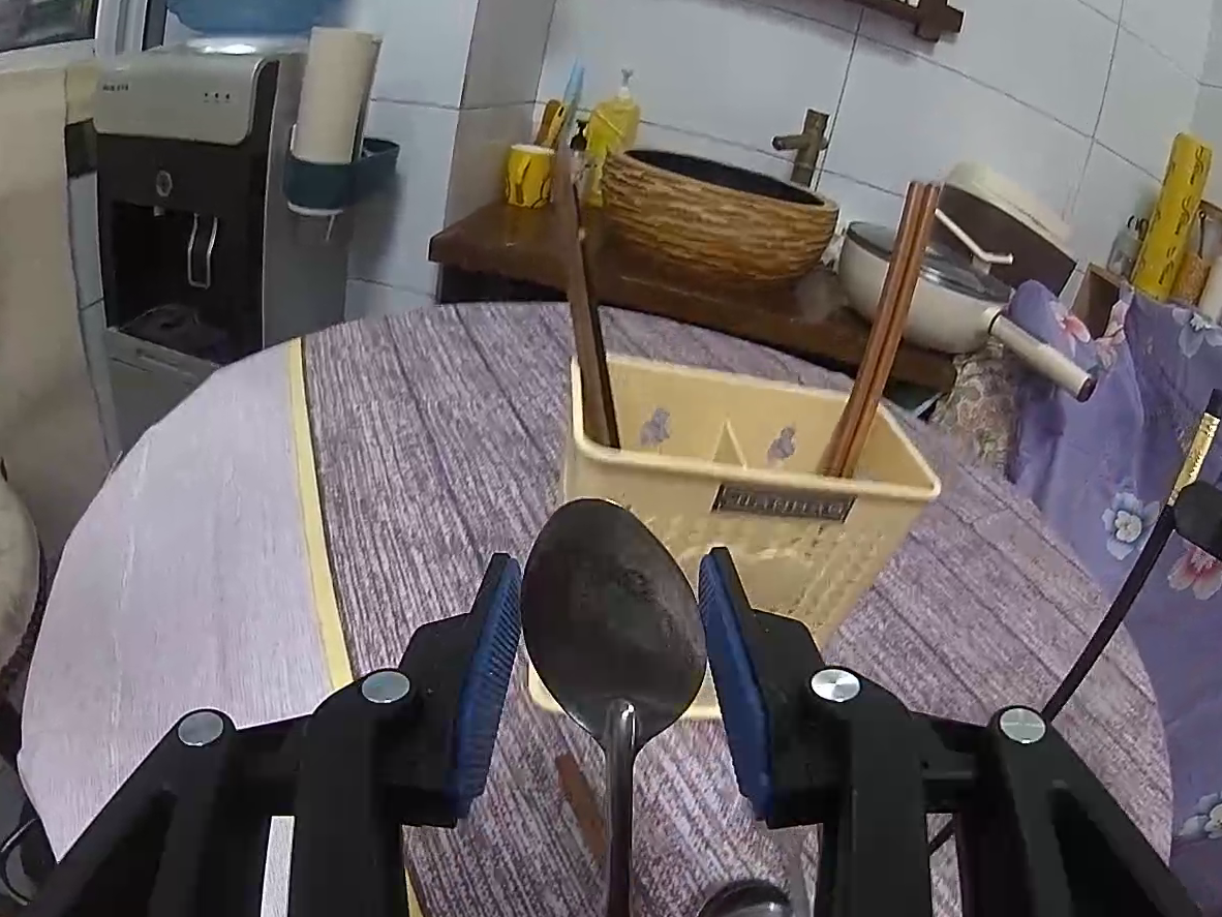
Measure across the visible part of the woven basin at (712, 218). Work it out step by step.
Real size ≈ 34.1 cm
Edges: (603, 187), (823, 251)
Size in pixels = √((823 − 603)² + (251 − 187)²) = 229 px
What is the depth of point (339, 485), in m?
0.374
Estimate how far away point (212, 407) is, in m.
0.400
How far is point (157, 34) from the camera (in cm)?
67.1
